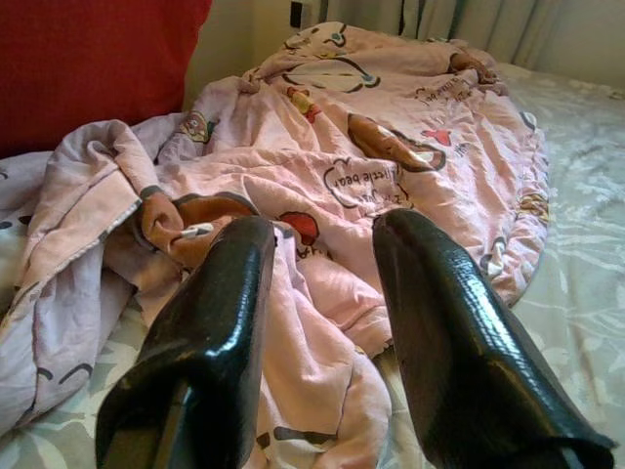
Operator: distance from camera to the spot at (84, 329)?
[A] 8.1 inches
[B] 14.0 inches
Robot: B
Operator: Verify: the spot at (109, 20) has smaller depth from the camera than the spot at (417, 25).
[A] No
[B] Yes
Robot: B
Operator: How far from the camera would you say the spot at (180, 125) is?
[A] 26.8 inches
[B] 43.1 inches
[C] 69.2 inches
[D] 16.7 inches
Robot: A
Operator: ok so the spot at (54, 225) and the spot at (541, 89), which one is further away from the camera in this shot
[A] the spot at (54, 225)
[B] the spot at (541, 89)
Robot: B
